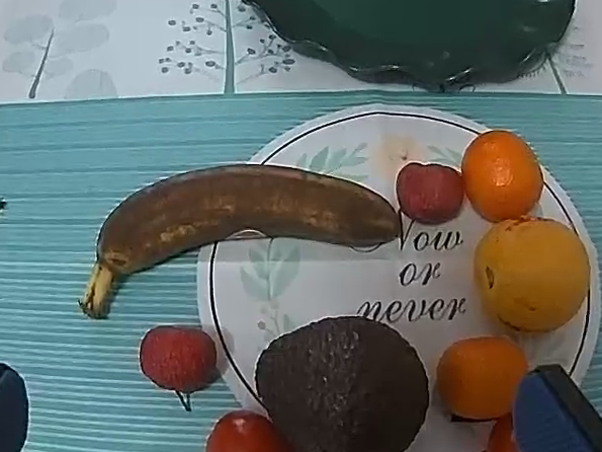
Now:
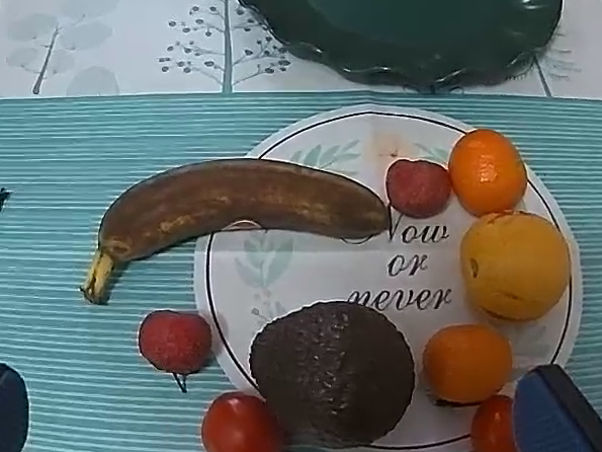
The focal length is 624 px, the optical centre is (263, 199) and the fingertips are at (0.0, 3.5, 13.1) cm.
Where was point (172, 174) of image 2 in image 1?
[173, 181]
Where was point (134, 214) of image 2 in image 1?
[133, 224]
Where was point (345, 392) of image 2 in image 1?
[356, 414]
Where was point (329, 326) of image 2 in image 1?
[338, 345]
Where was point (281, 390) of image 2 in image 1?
[289, 409]
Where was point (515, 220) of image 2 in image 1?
[532, 226]
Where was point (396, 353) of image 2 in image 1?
[408, 369]
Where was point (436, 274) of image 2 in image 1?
[450, 283]
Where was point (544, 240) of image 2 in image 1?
[562, 246]
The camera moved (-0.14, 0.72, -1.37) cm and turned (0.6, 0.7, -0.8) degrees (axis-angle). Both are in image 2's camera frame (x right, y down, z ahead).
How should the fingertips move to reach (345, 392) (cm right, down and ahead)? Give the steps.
In image 1: (356, 414)
Lens distortion: too large to triangulate
Depth ≈ 23.1 cm
Right of the camera ≈ 3.2 cm
Down from the camera ≈ 7.4 cm
Offset = (right, down, depth) - fingertips = (3.2, 7.4, 23.1) - (0.0, 3.5, 13.1) = (3.2, 3.9, 10.0) cm
Between the fingers? no
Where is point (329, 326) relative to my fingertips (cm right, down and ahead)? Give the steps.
In image 1: (338, 345)
Lens distortion: small
Corrected for the turn = (338, 345) rotated by (-0.6, -0.7, 0.8) degrees = (328, 353)
Shift in y = 353 - 326 = 27 px
Pixels from centre = 353 - 199 = 154 px
Depth = (focal length * move down - pixels from centre * move ahead) / shift = (624 * 0.72 - 154 * (-1.37)) / 27 = (449.28 - (-210.98)) / 27 = 660.26 / 27 = 24.5 cm
Right of the camera = (x - centre x) * depth / focal length = (329 - 263) * 24.5 / 624 = 2.6 cm
Down from the camera = (y - centre y) * depth / focal length = (326 - 199) * 24.5 / 624 = 5.0 cm
Offset = (right, down, depth) - fingertips = (2.6, 5.0, 24.5) - (0.0, 3.5, 13.1) = (2.6, 1.5, 11.4) cm
Between the fingers? no
